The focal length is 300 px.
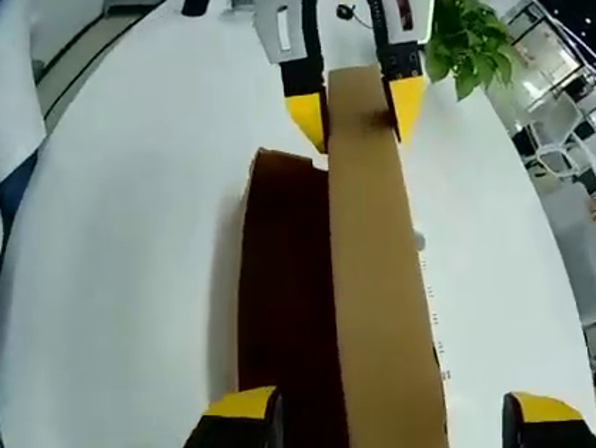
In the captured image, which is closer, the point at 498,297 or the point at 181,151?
the point at 181,151

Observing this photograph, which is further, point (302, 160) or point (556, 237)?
point (556, 237)

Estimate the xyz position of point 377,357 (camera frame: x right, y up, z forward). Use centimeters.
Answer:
(3.0, -5.3, 10.9)

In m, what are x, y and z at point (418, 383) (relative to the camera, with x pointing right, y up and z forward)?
(0.044, -0.062, 0.098)

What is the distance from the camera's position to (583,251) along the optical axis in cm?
61.6

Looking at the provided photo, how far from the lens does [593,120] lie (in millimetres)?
2906

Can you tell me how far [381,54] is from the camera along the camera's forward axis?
14.3 cm

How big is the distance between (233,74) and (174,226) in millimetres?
315

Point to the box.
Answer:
[281, 298]

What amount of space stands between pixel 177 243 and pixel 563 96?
268.5cm

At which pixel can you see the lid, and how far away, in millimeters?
(387, 298), 121 millimeters

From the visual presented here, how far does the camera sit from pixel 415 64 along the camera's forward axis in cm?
14.3

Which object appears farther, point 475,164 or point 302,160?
point 475,164

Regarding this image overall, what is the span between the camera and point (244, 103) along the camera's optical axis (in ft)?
1.541

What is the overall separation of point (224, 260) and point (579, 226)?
1.018 m

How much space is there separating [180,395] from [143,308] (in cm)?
9.5

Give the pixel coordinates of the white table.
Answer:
(117, 270)

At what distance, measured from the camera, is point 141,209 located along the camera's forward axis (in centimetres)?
33.1

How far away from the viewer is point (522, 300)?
474 millimetres

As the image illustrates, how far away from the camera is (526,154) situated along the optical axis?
2.055m
